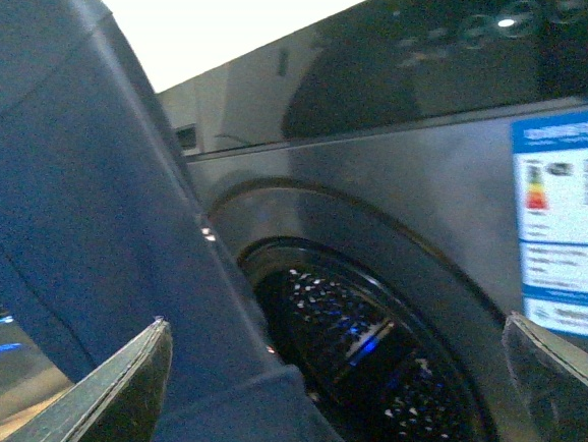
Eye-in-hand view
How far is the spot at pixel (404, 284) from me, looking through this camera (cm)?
Roughly 32.7 cm
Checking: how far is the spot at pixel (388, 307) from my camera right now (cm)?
Roughly 35.4 cm
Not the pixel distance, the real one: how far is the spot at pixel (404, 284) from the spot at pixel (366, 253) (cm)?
Roughly 4.1 cm
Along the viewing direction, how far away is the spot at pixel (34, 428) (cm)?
Roughly 6.2 cm
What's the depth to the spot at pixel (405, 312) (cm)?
Roughly 34.0 cm
